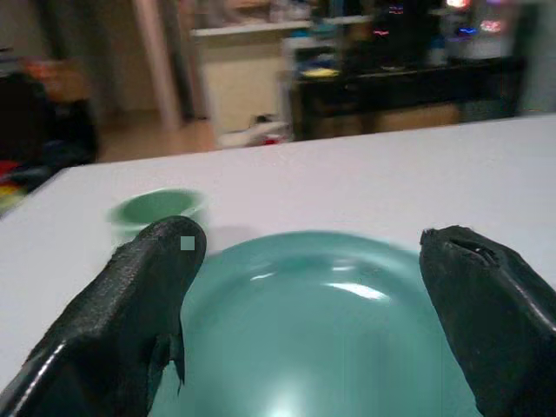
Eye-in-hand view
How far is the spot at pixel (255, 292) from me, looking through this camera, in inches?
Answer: 11.3
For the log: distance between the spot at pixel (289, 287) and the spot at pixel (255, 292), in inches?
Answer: 1.1
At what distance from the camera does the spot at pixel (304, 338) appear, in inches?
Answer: 9.7
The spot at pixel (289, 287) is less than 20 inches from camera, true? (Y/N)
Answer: Y
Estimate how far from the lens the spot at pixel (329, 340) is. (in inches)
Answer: 9.5
